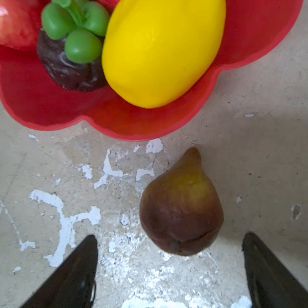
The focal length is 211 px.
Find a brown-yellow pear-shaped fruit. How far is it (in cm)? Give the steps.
Location: (180, 210)
Endpoints: (140, 223), (216, 190)
Span in the image = √((216 - 140)² + (223 - 190)²) = 83 px
Actual span ≈ 5.0 cm
Depth = focal length · actual span / span in the image = 211 · 5.0 / 83 = 12.7 cm
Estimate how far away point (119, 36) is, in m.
0.111
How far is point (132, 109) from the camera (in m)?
0.146
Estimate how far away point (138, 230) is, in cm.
16.6
